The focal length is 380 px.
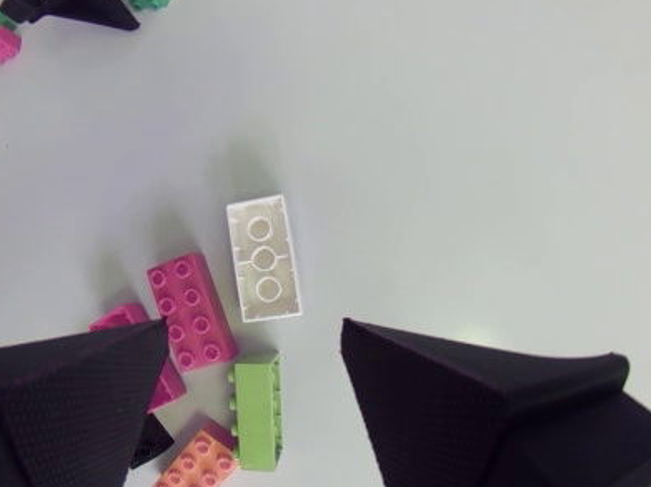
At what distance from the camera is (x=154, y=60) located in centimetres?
22.9

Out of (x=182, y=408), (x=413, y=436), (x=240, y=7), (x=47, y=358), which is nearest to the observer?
(x=47, y=358)

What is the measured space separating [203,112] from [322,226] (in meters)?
0.106

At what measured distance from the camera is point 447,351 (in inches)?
3.17

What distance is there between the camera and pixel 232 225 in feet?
0.640

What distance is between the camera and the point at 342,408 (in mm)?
208

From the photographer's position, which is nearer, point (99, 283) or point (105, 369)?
point (105, 369)

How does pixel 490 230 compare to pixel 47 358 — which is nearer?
pixel 47 358

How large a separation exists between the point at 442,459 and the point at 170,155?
0.728 feet

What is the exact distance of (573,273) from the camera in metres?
0.213

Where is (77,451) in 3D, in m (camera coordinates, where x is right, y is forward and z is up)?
(-0.049, 0.058, -0.045)

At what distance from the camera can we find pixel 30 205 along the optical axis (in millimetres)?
221

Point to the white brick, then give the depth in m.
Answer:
(265, 256), 0.196 m

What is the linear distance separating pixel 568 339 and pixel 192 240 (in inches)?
9.94

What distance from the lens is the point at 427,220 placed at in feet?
0.711

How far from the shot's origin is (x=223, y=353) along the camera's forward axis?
0.193 m

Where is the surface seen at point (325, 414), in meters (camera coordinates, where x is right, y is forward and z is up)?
(0.003, 0.208, -0.101)

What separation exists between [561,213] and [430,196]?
0.316 feet
